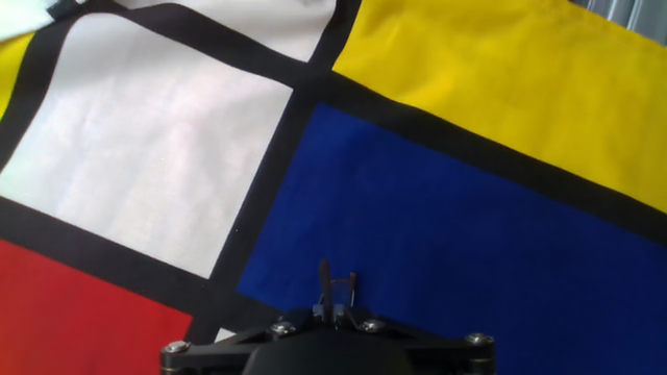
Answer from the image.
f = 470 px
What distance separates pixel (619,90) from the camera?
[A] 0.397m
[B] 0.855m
A
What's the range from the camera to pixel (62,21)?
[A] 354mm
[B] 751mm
A
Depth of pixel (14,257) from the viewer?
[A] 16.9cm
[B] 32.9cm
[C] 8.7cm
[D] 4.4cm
B
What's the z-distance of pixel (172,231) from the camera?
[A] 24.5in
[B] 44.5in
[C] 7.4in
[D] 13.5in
D
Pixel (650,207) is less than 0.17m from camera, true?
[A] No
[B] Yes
A
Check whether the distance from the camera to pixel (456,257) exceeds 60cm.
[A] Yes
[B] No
B
